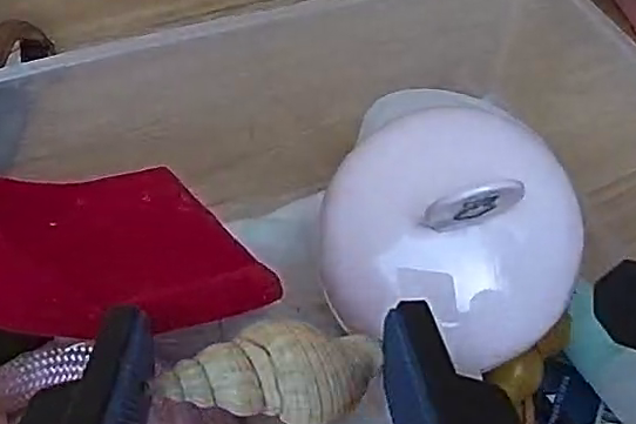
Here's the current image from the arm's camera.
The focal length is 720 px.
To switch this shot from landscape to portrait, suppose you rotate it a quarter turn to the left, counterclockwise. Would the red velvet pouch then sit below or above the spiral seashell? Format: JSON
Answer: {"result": "below"}
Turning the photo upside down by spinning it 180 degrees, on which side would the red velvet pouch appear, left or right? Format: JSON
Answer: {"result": "right"}
